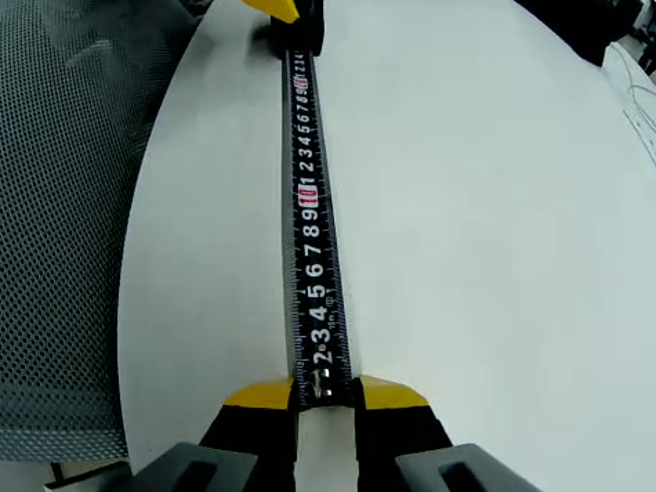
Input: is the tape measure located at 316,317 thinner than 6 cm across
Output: Yes.
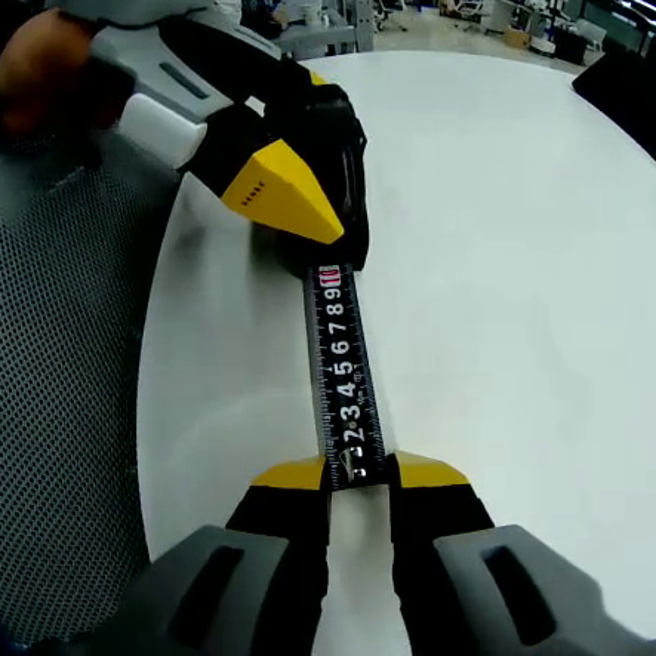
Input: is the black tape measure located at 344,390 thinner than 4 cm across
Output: Yes.
